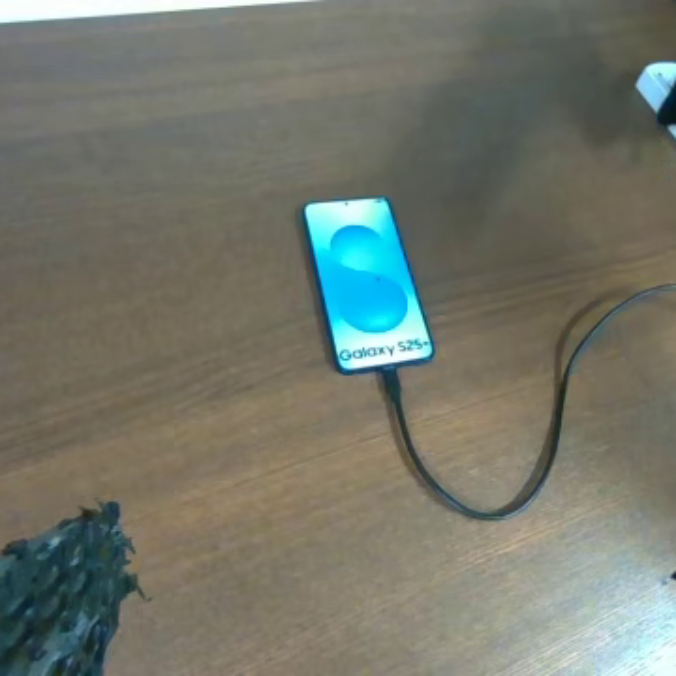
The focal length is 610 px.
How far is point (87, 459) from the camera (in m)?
0.384
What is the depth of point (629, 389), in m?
0.497
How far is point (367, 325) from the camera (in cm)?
46.4
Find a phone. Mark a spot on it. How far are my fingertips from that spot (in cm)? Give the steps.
Where the fingertips would meet: at (409, 555), depth ~ 9.5 cm
Phone: at (380, 335), depth ~ 46.3 cm
Ahead = object depth - fingertip depth = 46.3 - 9.5 = 36.8 cm
Right of the fingertips ~ -2.6 cm
Down from the fingertips ~ -3.7 cm
Total distance = sqrt(ahead**2 + right**2 + down**2) = sqrt(36.8**2 + (-2.6)**2 + (-3.7)**2) = 37.1 cm
